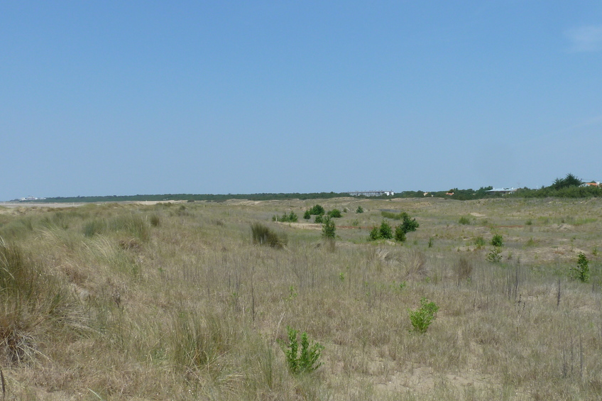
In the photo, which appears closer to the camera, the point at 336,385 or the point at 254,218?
the point at 336,385

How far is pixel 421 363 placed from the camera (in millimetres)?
5912

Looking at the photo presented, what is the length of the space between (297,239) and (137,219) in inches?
290

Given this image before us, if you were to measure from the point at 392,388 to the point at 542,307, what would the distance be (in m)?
5.21

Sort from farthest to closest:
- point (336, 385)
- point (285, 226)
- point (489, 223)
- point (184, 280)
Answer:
point (489, 223) → point (285, 226) → point (184, 280) → point (336, 385)

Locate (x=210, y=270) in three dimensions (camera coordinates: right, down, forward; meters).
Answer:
(-1.86, 1.44, 9.91)

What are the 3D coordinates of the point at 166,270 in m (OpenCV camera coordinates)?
(-2.76, 1.45, 9.87)

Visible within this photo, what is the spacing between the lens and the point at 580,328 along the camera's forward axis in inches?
287

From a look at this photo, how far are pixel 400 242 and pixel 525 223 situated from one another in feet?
74.0

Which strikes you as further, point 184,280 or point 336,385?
point 184,280

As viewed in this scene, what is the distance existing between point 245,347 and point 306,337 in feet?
2.08

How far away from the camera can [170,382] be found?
4.12 m

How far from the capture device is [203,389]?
4.02 meters

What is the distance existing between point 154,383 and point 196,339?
2.87 ft

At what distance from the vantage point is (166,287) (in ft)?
27.1

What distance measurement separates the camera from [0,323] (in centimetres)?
440

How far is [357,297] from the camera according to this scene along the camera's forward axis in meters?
8.81

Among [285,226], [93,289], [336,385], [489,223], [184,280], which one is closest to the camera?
[336,385]

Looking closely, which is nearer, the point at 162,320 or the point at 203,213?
the point at 162,320

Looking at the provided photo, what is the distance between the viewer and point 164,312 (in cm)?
638

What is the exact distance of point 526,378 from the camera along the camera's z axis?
5.27 meters

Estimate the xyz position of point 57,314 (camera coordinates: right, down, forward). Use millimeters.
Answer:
(-2610, 1227, 5148)

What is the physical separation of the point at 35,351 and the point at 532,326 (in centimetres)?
666
